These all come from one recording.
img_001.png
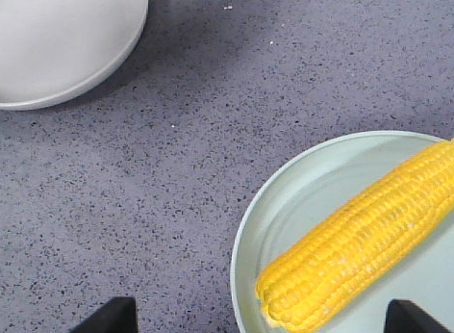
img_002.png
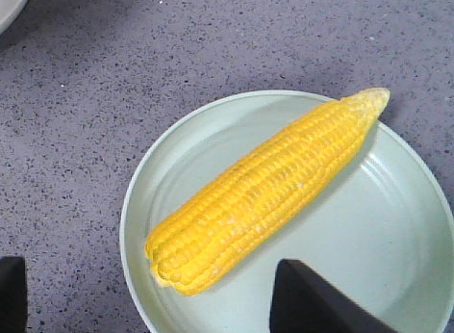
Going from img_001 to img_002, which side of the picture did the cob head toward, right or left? Left.
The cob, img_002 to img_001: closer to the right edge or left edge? Right edge.
